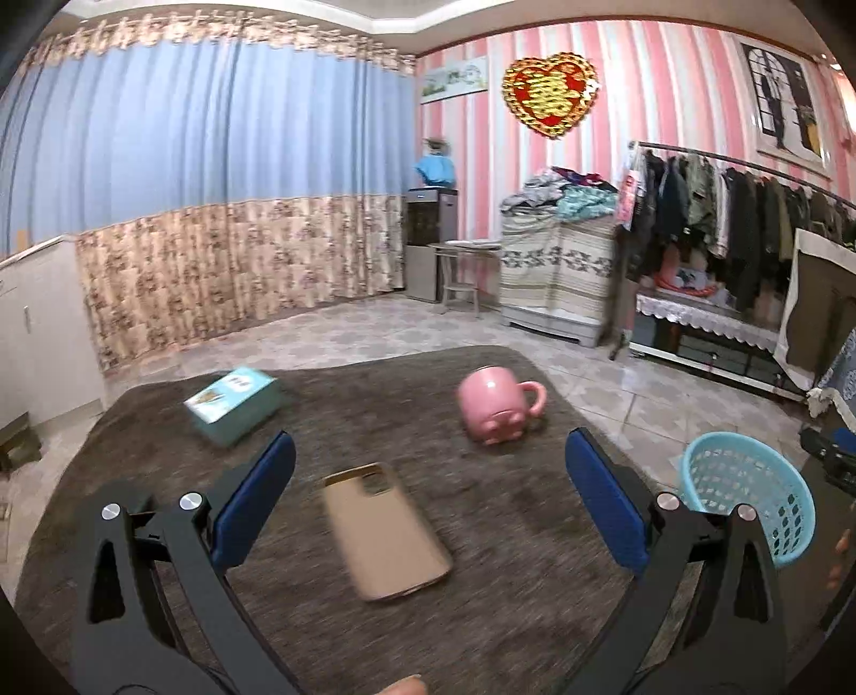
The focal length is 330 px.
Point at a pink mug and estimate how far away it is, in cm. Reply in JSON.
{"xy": [495, 404], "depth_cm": 35.2}
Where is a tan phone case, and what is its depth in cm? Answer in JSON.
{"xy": [386, 532], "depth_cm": 25.0}
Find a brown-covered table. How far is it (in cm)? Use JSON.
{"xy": [535, 578], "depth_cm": 20.1}
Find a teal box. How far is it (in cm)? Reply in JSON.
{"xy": [233, 399], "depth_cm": 35.4}
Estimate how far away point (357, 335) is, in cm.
217.1
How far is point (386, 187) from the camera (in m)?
2.83
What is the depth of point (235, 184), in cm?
189.0
